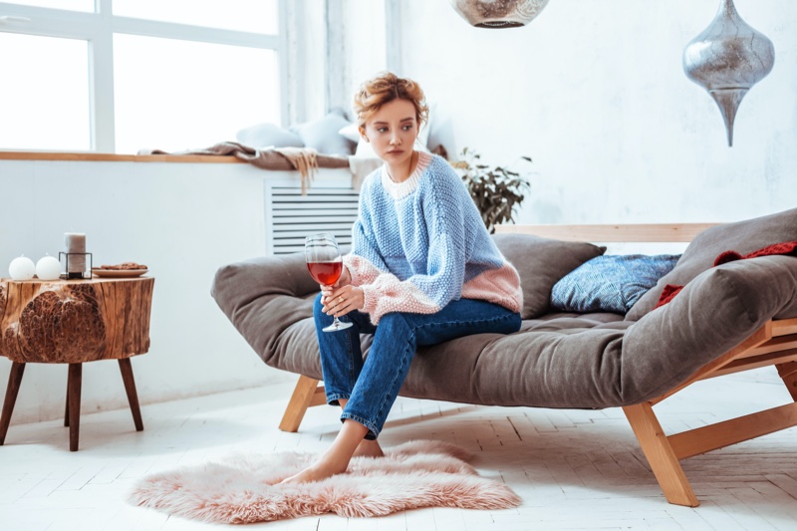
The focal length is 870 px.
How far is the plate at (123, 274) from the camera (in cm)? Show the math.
Endpoints: (92, 272), (146, 273)
Physical size ≈ 19.1 cm
Size in the image = √((146 − 92)² + (273 − 272)²) = 54 px
Depth = focal length × physical size / size in the image = 870 × 19.1 / 54 = 307.7 cm
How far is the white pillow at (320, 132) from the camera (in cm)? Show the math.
Endpoints: (295, 126), (347, 126)
Physical size ≈ 29.1 cm
Size in the image = 347 − 295 = 52 px
Depth = focal length × physical size / size in the image = 870 × 29.1 / 52 = 486.9 cm
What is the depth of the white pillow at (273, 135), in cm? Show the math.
Endpoints: (235, 138), (299, 136)
Physical size ≈ 35.0 cm
Size in the image = √((299 − 235)² + (138 − 136)²) = 64 px
Depth = focal length × physical size / size in the image = 870 × 35.0 / 64 = 475.8 cm
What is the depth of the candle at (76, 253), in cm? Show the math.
Endpoints: (75, 233), (75, 277)
Physical size ≈ 15.6 cm
Size in the image = 277 − 233 = 44 px
Depth = focal length × physical size / size in the image = 870 × 15.6 / 44 = 308.5 cm
